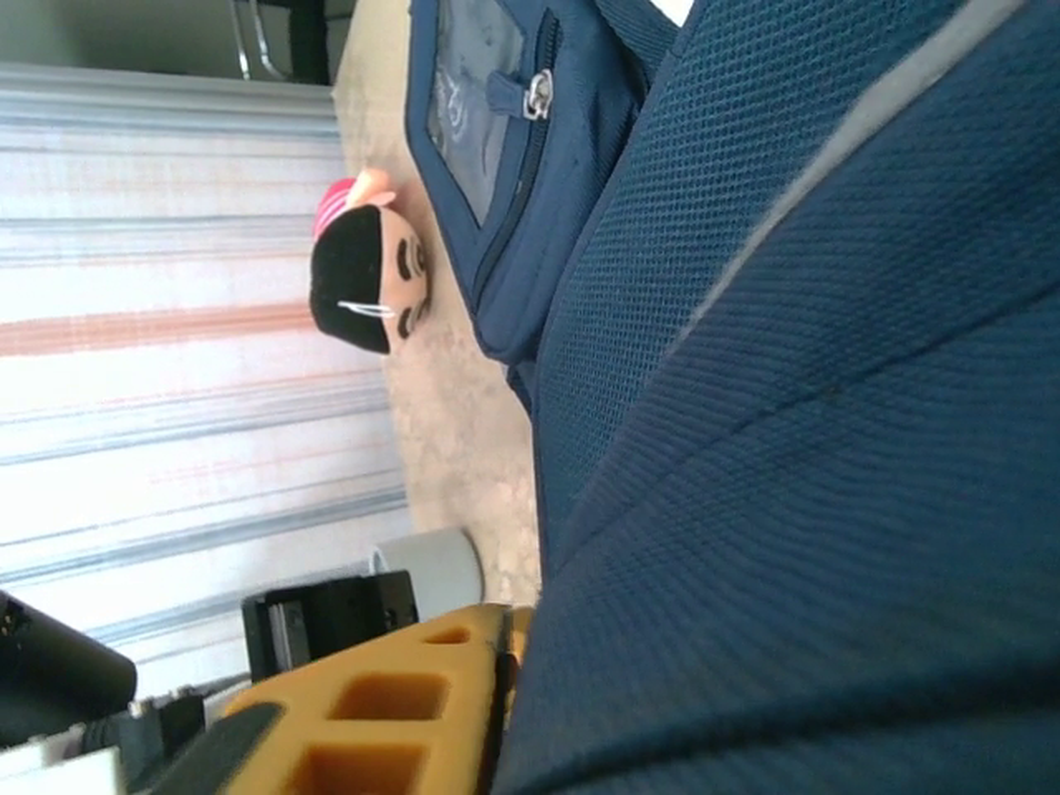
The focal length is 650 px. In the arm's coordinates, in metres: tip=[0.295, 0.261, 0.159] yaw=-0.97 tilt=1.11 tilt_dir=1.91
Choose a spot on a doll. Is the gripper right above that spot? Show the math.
Doll: pixel (368, 282)
Spot straight below the gripper: (787, 553)
Offset right in the image ≈ -0.421 m
Offset up in the image ≈ 0.024 m
Image right, in the arm's axes = (cos(yaw), sin(yaw)) = (cos(-0.97), sin(-0.97)) = (0.565, -0.825)
Image up, in the arm's axes = (-sin(yaw), cos(yaw)) = (0.825, 0.565)
Move = offset right × image right + offset up × image up = -0.421 × (0.565, -0.825) + 0.024 × (0.825, 0.565) = (-0.218, 0.361) m
Goal = tip + move = (0.295, 0.261) + (-0.218, 0.361) = (0.077, 0.622) m
Length of the move = √((-0.218)² + 0.361²) = 0.422 m
Lined up (within 0.02 m)? 0.422 ≥ 0.02, so no
